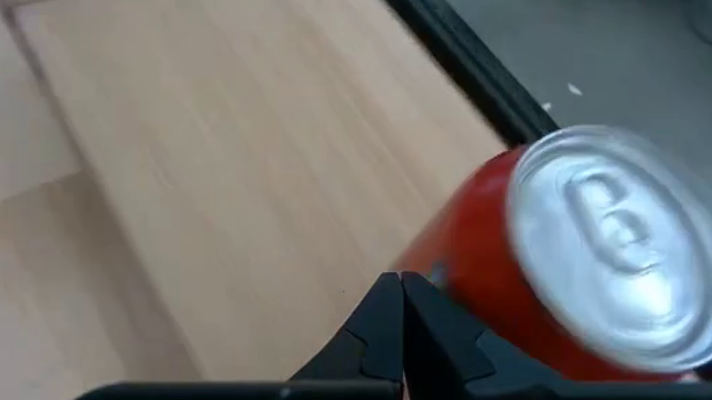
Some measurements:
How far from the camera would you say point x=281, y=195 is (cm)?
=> 21.4
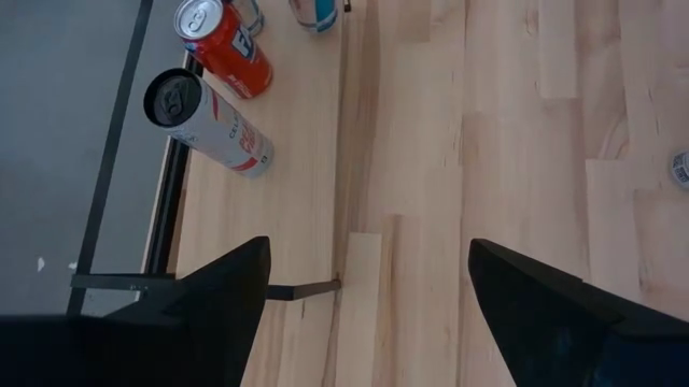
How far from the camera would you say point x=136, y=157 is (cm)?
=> 158.8
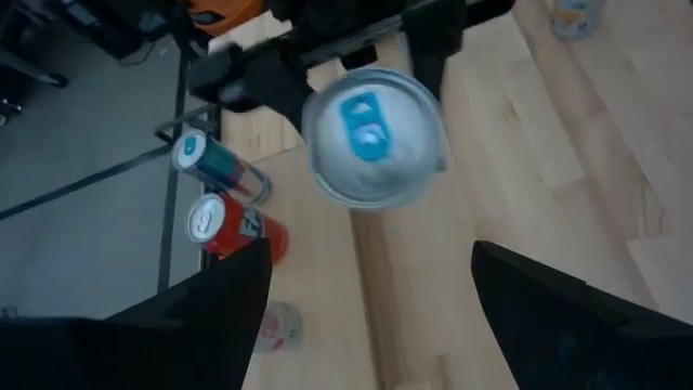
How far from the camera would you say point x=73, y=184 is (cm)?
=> 250.0
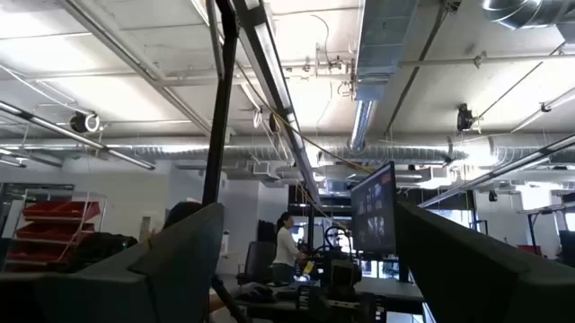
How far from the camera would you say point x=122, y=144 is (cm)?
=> 379.4
